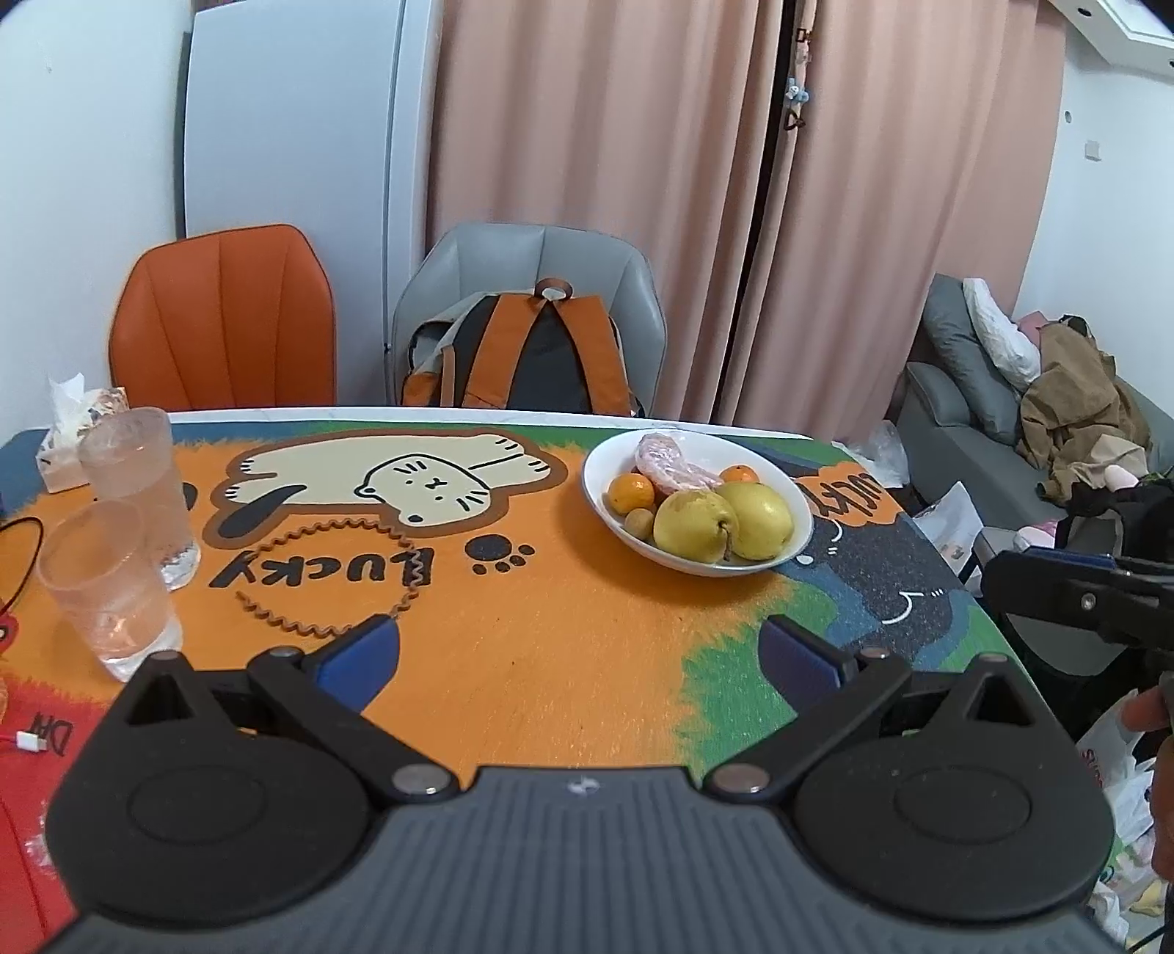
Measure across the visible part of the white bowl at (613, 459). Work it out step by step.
Physical size ≈ 20.7 cm
Edges: (583, 465), (809, 540)
Size in the image = sqrt((809 - 583)^2 + (540 - 465)^2) = 238 px
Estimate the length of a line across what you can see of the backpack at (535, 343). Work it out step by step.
Physical size ≈ 35.4 cm
Edges: (411, 338), (622, 348)
Size in the image = sqrt((622 - 411)^2 + (348 - 338)^2) = 211 px
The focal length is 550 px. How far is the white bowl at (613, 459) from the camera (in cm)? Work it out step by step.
Distance = focal length * physical size / size in the image = 550 * 20.7 / 238 = 47.8 cm
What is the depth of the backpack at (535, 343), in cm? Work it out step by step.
Distance = focal length * physical size / size in the image = 550 * 35.4 / 211 = 92.3 cm
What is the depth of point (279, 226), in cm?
90.5
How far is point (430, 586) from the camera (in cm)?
39.1
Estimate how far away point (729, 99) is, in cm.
127.8
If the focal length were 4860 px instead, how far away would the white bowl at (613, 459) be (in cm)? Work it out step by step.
Distance = focal length * physical size / size in the image = 4860 * 20.7 / 238 = 422.7 cm
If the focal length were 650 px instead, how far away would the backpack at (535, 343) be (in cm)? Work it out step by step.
Distance = focal length * physical size / size in the image = 650 * 35.4 / 211 = 109.1 cm
